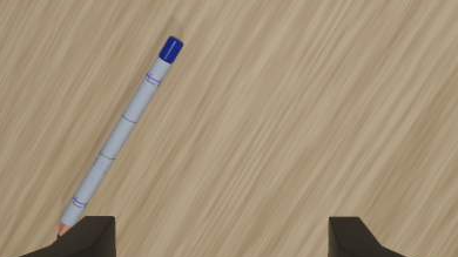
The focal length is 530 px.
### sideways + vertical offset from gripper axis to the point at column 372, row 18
7.1 centimeters right / 5.9 centimeters up

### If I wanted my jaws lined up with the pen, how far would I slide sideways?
6.7 centimeters left

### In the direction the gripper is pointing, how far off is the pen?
about 15.2 centimeters

